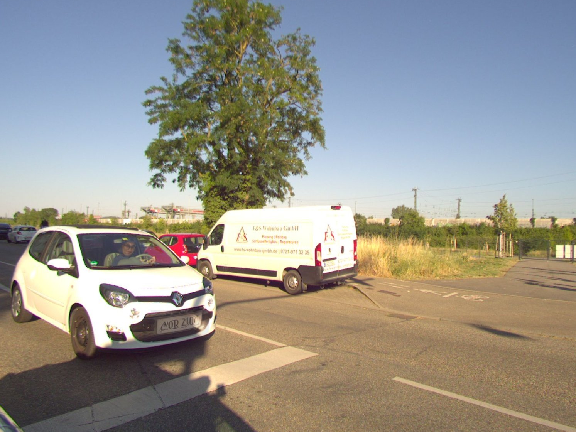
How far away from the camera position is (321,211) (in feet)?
34.5

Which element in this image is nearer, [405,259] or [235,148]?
[405,259]

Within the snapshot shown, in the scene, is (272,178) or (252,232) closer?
(252,232)

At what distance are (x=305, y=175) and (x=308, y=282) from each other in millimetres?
13975

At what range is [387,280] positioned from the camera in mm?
13562

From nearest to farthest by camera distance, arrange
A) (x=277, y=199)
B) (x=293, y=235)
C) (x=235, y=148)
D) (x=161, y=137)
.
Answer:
(x=293, y=235)
(x=235, y=148)
(x=161, y=137)
(x=277, y=199)

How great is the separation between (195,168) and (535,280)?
19199 mm

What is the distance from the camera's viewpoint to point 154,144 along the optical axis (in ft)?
70.9

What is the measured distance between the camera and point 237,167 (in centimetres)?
2288

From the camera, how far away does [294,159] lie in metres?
24.8

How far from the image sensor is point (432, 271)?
49.8 ft

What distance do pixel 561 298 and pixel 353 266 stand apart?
18.9 ft

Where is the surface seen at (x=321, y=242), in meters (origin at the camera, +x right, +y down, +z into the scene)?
(0.89, 0.69, 10.30)

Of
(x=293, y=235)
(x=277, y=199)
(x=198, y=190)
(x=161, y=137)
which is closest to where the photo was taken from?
(x=293, y=235)

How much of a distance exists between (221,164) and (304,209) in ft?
44.7

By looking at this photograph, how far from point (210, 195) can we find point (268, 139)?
17.3 feet

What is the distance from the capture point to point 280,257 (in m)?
11.1

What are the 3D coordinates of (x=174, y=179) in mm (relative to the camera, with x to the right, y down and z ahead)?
(-7738, -2424, 26375)

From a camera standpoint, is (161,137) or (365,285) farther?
(161,137)

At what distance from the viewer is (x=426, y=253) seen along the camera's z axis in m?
18.7

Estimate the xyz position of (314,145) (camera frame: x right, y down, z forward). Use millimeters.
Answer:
(1904, -4875, 27639)

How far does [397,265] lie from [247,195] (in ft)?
38.7

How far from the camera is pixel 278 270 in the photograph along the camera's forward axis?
11171 millimetres
